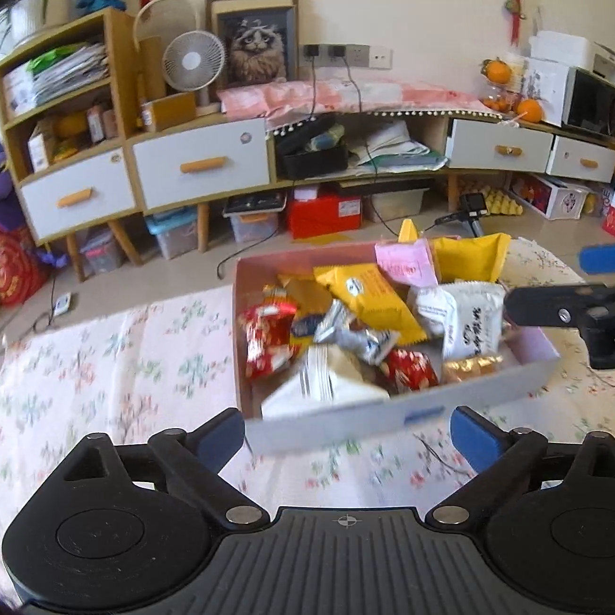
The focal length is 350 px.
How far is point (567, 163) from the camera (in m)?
1.10
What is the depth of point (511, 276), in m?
0.41
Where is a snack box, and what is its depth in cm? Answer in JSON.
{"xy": [280, 436], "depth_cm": 22.1}
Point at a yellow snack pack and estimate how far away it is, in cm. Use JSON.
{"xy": [362, 287], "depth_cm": 30.3}
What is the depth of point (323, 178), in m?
0.95
